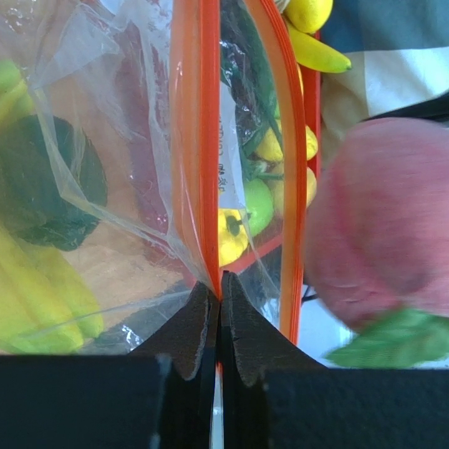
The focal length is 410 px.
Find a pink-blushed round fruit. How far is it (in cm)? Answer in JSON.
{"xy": [428, 239], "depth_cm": 10.3}
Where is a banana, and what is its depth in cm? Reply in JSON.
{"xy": [4, 285], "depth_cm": 26.2}
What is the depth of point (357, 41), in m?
0.57
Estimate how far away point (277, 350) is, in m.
0.08
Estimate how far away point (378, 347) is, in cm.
12.1
